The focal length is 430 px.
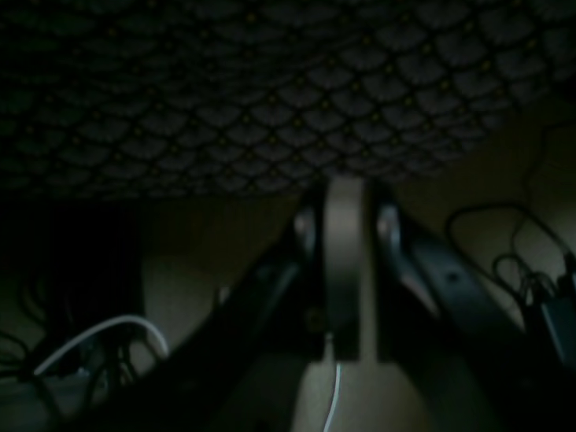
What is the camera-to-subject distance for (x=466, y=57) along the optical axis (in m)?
0.26

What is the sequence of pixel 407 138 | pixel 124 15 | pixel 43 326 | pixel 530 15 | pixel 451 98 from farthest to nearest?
1. pixel 43 326
2. pixel 407 138
3. pixel 451 98
4. pixel 530 15
5. pixel 124 15

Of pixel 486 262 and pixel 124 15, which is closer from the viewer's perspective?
pixel 124 15

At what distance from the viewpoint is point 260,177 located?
0.39 metres

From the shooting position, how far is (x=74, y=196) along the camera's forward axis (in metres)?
0.38

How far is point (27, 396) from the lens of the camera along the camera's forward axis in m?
0.47

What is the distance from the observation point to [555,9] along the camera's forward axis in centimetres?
21.5

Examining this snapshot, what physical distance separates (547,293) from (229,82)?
2.458 feet

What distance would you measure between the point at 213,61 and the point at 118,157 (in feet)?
0.46

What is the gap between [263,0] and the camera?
0.17m

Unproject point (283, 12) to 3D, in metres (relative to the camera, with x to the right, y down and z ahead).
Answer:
(-0.001, -0.080, 0.177)

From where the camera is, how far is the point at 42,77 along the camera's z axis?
0.840ft

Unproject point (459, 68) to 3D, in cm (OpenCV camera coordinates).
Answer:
(10.9, -9.3, 26.5)

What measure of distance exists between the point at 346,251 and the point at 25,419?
48.7cm

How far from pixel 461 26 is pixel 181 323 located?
0.64m

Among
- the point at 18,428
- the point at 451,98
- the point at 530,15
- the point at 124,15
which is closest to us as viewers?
the point at 124,15

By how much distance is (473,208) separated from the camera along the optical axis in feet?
2.73

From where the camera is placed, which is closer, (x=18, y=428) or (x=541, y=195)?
(x=18, y=428)

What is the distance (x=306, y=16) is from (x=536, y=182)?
855 millimetres

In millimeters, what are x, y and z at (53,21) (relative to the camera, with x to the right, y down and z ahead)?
(-86, -72, 182)

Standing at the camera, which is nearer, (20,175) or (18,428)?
(20,175)

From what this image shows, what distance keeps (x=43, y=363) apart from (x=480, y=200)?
0.79 metres

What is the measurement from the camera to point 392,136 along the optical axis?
13.11 inches
